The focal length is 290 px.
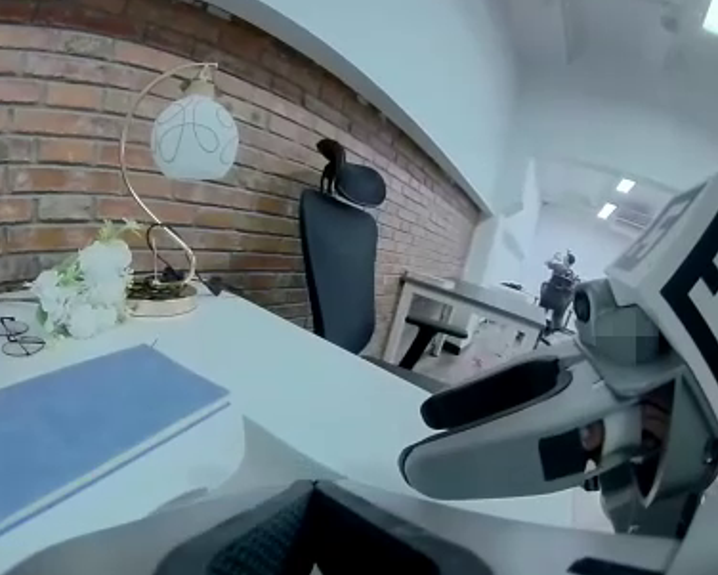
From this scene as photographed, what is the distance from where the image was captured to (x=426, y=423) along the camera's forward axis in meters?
0.194

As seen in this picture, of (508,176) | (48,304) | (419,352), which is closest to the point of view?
(48,304)

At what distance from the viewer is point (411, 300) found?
5.742ft

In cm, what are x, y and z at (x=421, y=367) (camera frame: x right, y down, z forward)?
(56.5, 69.9, 250.7)

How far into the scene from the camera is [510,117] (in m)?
2.473

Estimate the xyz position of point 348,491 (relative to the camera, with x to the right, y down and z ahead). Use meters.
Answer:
(-0.002, 0.070, 0.084)

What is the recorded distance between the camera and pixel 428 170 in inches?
65.53

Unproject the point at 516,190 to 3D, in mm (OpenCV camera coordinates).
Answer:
(1467, -933, 2615)

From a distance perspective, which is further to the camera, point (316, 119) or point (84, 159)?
point (316, 119)

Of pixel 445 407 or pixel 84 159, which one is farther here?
pixel 84 159

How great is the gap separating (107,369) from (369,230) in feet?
3.103

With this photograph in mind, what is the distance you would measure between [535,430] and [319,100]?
3.508ft

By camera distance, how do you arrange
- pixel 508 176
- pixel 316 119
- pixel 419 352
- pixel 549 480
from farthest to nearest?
pixel 508 176, pixel 419 352, pixel 316 119, pixel 549 480

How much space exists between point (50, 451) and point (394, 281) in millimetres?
1628

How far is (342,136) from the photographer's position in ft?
3.382

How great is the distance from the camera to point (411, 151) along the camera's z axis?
4.769ft

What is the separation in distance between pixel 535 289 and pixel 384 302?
16.118 ft

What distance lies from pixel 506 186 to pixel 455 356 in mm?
1749

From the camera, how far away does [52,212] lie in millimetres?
388

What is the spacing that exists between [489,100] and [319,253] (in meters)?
1.961

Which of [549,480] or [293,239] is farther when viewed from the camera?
[293,239]

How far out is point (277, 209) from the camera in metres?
0.880

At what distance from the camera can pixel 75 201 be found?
0.424 metres
